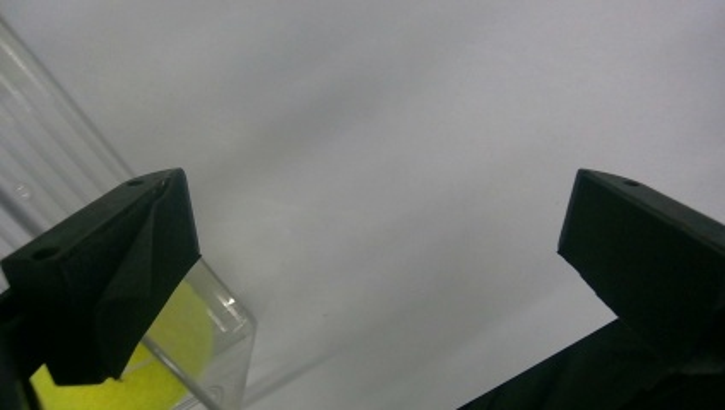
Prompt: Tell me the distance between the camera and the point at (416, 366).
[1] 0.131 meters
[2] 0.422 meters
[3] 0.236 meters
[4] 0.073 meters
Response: 3

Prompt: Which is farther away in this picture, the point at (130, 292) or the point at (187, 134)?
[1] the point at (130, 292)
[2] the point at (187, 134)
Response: 2

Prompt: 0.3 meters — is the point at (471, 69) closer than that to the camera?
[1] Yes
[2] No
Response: 1

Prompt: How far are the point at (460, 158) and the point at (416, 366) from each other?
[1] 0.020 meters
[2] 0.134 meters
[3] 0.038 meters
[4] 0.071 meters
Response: 2

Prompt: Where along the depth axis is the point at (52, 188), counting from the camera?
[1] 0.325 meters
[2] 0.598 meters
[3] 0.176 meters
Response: 3

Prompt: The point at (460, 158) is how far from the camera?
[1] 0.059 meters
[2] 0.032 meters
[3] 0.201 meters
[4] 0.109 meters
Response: 3

